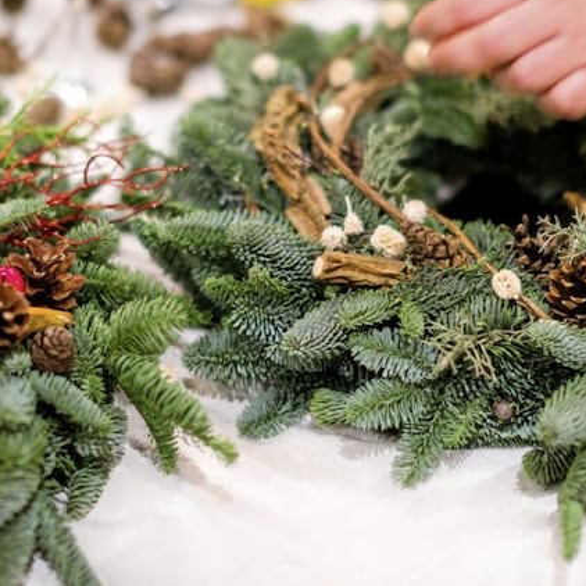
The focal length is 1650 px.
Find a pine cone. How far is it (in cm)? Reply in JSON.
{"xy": [49, 274], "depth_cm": 71.2}
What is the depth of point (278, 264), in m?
0.746
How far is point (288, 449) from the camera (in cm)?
73.1
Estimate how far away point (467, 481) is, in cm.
71.7
